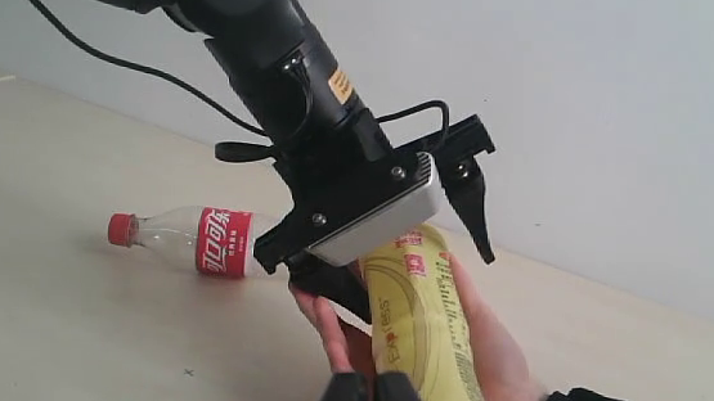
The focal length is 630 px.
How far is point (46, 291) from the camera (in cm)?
55.7
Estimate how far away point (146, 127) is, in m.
0.917
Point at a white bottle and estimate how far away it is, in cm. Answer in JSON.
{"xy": [210, 240], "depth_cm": 58.6}
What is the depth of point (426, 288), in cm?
33.9
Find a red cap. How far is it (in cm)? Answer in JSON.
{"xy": [121, 221], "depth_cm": 60.4}
